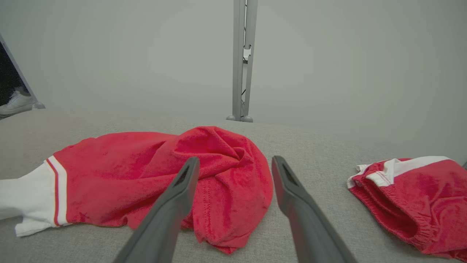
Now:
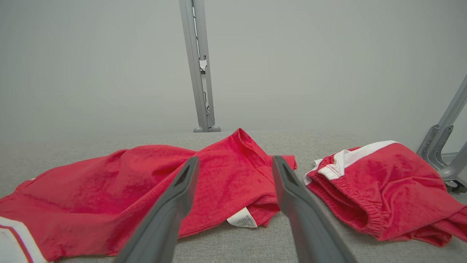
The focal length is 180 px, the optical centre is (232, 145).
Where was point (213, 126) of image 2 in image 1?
[246, 116]
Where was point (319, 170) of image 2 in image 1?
[367, 175]
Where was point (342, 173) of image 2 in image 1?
[392, 181]
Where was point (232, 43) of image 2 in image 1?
[279, 35]
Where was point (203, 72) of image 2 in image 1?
[245, 61]
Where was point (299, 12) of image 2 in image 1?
[356, 9]
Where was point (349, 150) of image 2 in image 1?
[400, 160]
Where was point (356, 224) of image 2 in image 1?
[401, 234]
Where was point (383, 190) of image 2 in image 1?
[433, 205]
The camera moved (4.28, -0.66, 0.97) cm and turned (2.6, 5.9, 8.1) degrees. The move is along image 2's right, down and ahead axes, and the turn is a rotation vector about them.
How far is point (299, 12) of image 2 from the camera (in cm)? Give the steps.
In image 1: (356, 9)
Lens distortion: too large to triangulate
Estimated depth ≈ 54.1 cm
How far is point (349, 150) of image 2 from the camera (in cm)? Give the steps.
In image 1: (400, 160)
Lens distortion: too large to triangulate
Estimated depth ≈ 27.8 cm
